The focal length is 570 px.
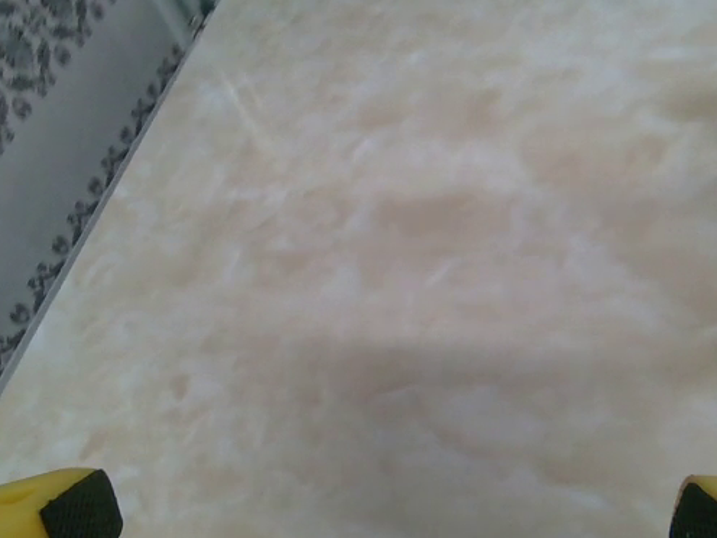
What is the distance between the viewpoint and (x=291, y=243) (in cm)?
31.0

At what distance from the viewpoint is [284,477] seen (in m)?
0.231

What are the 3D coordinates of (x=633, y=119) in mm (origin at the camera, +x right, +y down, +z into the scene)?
(143, -78, 290)

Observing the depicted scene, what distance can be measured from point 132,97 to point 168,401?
32.2cm

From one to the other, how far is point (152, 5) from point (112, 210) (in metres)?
0.250

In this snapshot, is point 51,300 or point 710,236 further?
point 51,300

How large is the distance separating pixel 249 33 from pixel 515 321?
34.2cm

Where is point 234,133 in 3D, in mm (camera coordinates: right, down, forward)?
(-82, -90, 388)

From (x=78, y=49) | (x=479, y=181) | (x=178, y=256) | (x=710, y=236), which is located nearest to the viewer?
(x=710, y=236)

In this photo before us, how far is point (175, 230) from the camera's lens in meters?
0.345

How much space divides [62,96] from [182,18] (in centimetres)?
16.2

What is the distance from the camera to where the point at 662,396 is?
0.204 meters

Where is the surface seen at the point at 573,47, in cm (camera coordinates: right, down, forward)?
(12.8, -13.2, 33.8)

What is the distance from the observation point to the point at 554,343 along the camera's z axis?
23.0 centimetres

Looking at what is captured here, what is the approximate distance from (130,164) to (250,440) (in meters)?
0.240

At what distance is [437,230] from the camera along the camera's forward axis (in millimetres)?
285

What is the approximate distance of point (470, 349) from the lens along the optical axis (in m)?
0.240

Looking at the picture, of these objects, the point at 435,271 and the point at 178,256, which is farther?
the point at 178,256

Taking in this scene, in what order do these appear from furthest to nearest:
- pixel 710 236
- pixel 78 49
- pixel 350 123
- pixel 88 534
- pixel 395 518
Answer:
pixel 78 49, pixel 350 123, pixel 710 236, pixel 395 518, pixel 88 534

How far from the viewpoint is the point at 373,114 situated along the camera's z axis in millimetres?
356

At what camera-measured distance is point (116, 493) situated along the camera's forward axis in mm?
250

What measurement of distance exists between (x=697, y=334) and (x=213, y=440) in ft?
0.677

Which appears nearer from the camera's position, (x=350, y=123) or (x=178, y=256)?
(x=178, y=256)
